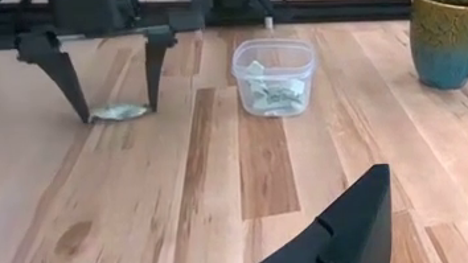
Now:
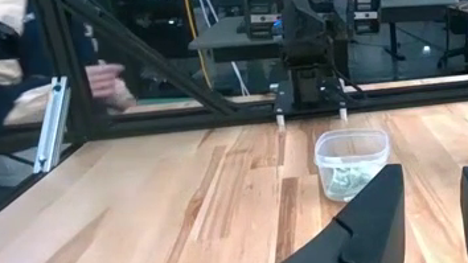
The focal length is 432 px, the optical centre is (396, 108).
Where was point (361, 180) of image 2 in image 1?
[283, 95]
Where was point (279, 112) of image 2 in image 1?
[196, 17]
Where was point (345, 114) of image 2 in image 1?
[271, 24]
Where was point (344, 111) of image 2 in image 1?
[270, 21]
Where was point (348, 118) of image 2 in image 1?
[274, 28]
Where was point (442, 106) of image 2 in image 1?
[374, 23]
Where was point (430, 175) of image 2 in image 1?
[357, 93]
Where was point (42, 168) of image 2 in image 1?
out of view
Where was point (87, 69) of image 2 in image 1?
out of view
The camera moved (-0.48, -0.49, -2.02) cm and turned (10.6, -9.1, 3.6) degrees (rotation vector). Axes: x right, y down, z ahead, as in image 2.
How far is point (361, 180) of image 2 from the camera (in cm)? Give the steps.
Match in image 1: (283, 95)
Lens distortion: small
Without the rotation = (283, 95) rotated by (-10.6, 9.1, -3.6) degrees = (355, 180)
Parallax in x = 355 - 361 = -6 px, too small to triangulate
Estimated depth ~ 46.1 cm
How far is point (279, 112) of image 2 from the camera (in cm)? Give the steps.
Match in image 1: (196, 17)
Lens distortion: small
Without the rotation = (196, 17) rotated by (-10.6, 9.1, -3.6) degrees = (275, 111)
Parallax in x = 275 - 279 = -4 px, too small to triangulate
Estimated depth ~ 71.0 cm
